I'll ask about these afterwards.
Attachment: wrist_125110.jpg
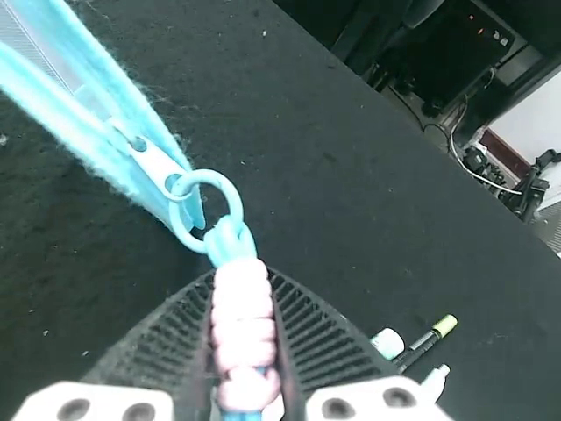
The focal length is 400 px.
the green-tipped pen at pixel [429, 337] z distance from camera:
33.5 cm.
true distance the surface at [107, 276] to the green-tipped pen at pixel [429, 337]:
26.1 cm.
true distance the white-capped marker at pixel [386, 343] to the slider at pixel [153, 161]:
23.7 cm.
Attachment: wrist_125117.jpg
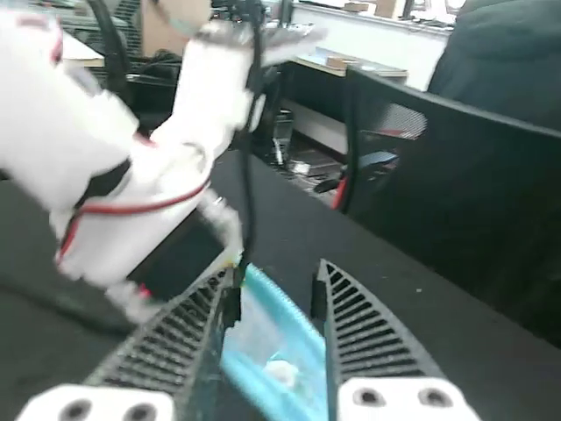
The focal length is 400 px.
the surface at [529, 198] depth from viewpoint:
60.0 cm.
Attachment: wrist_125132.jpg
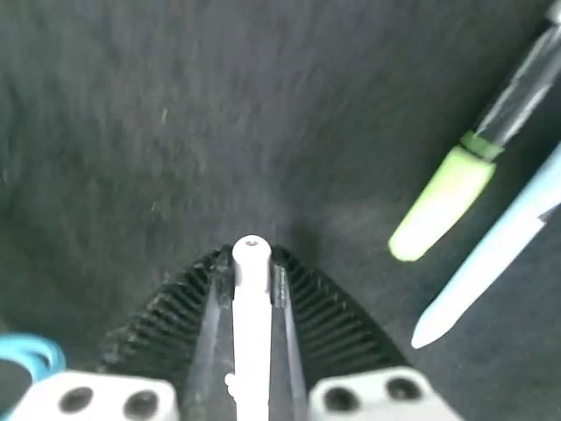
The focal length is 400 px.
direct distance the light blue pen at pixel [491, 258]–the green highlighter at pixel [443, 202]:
3.3 cm.
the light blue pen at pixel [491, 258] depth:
13.9 cm.
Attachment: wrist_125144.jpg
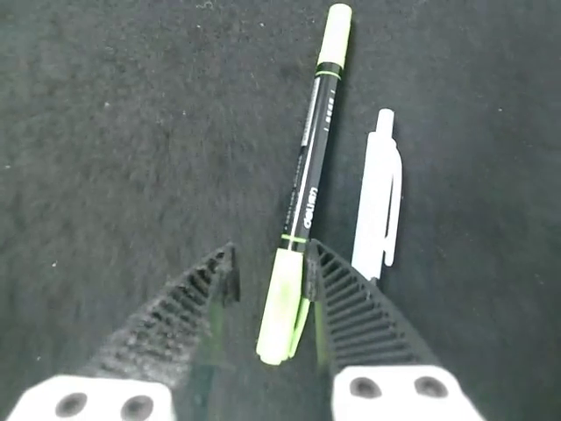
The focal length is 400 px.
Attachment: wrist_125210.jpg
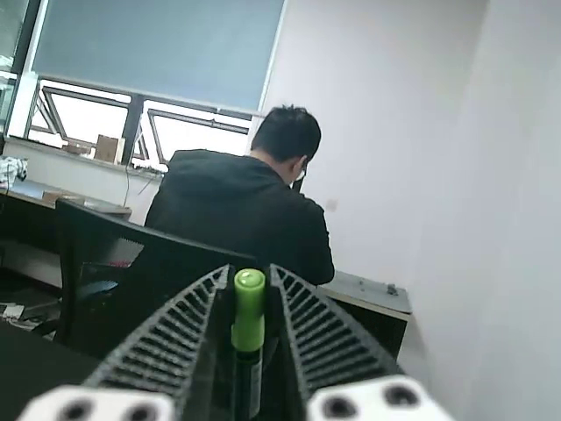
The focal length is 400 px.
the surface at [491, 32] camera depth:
179.1 cm.
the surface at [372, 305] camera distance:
147.7 cm.
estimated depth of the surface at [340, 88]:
203.6 cm.
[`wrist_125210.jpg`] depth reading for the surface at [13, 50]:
258.9 cm.
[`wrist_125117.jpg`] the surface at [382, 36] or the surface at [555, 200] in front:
The surface at [555, 200].
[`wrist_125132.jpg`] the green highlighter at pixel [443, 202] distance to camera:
12.5 cm.
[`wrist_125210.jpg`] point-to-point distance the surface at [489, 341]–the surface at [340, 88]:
132.4 cm.
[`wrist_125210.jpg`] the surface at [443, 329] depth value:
169.2 cm.
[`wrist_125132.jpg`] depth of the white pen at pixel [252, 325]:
13.4 cm.
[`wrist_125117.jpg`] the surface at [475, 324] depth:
41.9 cm.
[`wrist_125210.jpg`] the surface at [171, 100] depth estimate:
232.5 cm.
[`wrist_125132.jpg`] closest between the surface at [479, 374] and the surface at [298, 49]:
The surface at [298, 49].
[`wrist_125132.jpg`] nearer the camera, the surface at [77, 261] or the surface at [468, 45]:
The surface at [468, 45].
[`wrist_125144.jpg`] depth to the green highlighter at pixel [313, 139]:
15.5 cm.
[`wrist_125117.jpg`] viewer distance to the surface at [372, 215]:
77.6 cm.
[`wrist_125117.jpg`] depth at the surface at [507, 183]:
60.7 cm.
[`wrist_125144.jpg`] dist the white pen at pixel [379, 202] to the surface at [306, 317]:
5.4 cm.
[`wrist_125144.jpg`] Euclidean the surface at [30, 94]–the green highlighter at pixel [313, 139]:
12.0 cm.
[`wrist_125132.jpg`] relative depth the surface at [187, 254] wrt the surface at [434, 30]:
5.2 cm.
